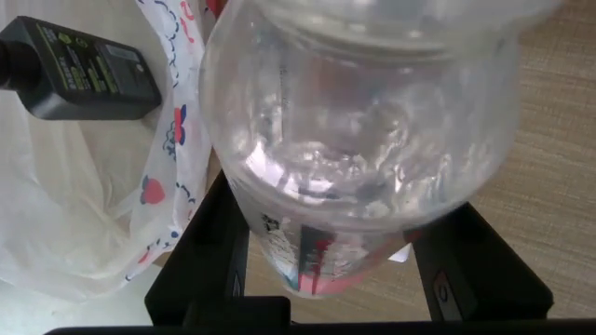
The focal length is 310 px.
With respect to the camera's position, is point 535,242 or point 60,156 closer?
point 535,242

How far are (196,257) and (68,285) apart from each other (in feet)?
0.821

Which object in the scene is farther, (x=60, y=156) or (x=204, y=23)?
(x=60, y=156)

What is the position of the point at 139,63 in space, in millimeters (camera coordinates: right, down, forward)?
(-141, -92, 272)

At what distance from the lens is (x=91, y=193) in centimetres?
30.3

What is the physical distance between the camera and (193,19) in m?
0.191

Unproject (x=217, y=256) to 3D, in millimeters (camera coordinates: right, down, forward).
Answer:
(-19, 22, 74)

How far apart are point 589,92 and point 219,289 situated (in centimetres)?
25.9

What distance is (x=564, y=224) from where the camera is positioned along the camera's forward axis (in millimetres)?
211

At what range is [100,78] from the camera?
227 millimetres

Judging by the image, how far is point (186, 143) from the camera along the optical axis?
22.1cm

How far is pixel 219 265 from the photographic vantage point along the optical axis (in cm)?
7.2

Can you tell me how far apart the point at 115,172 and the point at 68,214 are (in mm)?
57

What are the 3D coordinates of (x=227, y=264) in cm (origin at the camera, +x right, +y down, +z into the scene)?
(-1.6, 2.3, 7.2)

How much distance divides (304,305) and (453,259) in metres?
0.231

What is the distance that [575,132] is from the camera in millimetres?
203

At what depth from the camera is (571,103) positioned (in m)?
0.202

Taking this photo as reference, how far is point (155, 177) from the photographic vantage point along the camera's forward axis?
29.2cm

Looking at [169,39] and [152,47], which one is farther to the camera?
[152,47]

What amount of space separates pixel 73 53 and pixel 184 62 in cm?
7.7

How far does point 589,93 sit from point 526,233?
10.2 centimetres
